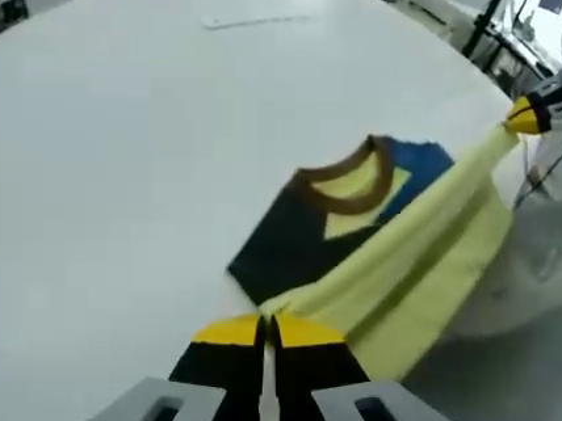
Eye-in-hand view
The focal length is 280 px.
From the lens, the white table at x=71, y=177 is about 240 millimeters away.
As for point x=71, y=256 and the brown collar at x=347, y=185, the farther away is the brown collar at x=347, y=185.
Measured from the camera, the farther of point x=390, y=79 and point x=447, y=55 is point x=447, y=55.
In camera coordinates, point x=451, y=32 has a depth of 1652 millimeters.
The distance from the camera to point x=64, y=171 exceeds that to point x=154, y=300 by 39 millimeters.
The estimated depth of point x=126, y=133 from the camera is 281 millimeters.
